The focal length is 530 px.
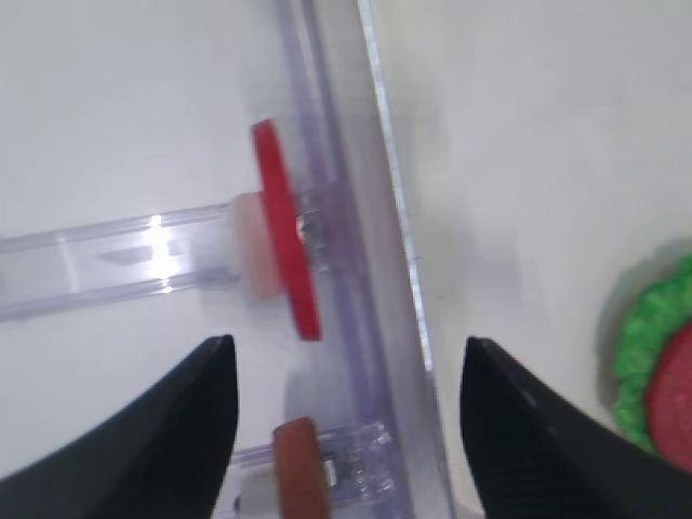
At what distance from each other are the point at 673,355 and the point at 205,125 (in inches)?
9.10

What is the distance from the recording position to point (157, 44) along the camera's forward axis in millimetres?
219

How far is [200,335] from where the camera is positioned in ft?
0.770

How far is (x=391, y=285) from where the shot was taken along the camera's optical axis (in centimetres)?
24.7

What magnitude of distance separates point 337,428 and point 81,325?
0.123m

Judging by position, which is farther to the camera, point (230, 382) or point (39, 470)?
point (230, 382)

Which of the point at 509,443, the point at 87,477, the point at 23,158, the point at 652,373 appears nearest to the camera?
the point at 87,477

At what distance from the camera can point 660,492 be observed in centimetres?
6.3

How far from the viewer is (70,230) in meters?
0.221

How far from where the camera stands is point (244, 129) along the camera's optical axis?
0.228 m

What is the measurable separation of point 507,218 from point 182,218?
149 mm

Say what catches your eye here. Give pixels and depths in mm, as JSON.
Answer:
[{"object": "spare tomato slice", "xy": [285, 260], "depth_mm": 158}]

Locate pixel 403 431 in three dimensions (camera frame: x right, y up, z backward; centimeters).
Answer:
(2.7, -9.4, -25.5)

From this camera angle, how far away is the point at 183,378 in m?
0.095

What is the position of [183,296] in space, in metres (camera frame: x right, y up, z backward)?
(-0.071, -0.027, -0.231)

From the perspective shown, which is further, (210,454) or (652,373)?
(652,373)

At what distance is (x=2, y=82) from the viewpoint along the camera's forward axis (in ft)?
0.692
